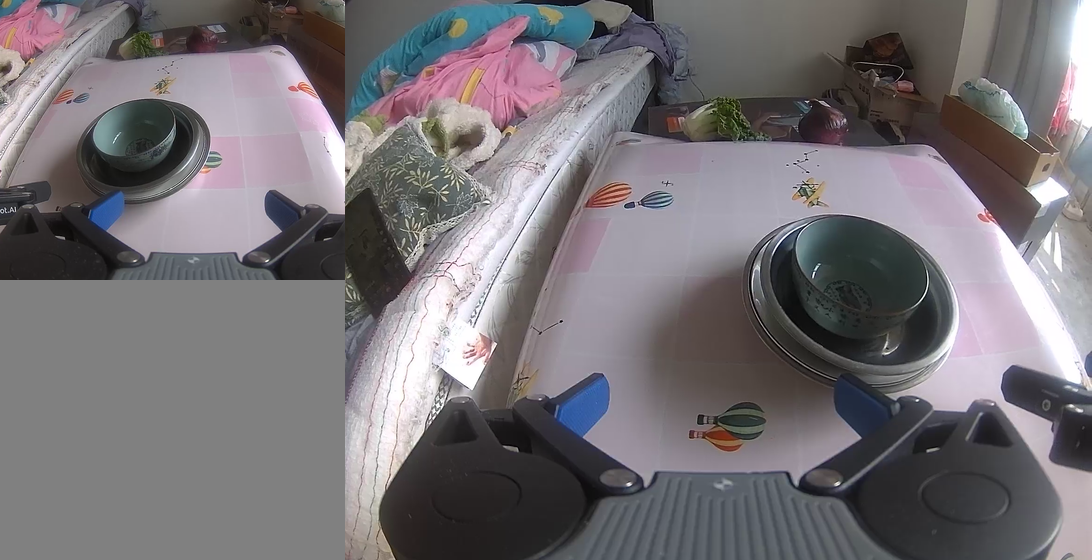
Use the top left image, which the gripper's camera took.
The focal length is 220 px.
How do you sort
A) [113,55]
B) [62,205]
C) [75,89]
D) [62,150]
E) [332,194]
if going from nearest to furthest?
[332,194] < [62,205] < [62,150] < [75,89] < [113,55]

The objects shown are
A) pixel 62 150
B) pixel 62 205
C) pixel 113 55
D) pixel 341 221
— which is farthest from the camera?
pixel 113 55

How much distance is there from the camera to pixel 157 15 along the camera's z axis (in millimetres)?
1738

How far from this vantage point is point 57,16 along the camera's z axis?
0.901 m

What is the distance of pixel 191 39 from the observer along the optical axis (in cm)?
65.5

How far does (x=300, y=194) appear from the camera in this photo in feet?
0.843

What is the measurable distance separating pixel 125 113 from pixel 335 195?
33.5 cm

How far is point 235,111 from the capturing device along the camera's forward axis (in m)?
0.394

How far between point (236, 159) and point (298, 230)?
0.262m

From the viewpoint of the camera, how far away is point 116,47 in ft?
2.809

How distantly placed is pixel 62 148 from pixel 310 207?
0.417 m

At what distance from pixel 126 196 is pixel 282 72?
448 mm

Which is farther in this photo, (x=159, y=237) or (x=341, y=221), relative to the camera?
(x=159, y=237)

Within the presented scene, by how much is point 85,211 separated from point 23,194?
9.5 cm

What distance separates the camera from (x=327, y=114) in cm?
37.0

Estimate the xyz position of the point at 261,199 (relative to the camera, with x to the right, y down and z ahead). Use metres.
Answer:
(0.115, 0.079, 0.267)

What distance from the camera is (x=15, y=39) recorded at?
0.646m

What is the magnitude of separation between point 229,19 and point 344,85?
1296 millimetres

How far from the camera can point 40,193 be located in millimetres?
160

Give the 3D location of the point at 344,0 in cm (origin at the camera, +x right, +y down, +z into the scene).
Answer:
(112.0, -95.8, 91.8)

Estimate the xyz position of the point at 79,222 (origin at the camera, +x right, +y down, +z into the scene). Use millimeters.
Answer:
(-36, 31, 75)

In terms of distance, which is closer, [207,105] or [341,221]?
[341,221]

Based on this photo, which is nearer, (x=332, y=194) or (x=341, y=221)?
(x=341, y=221)
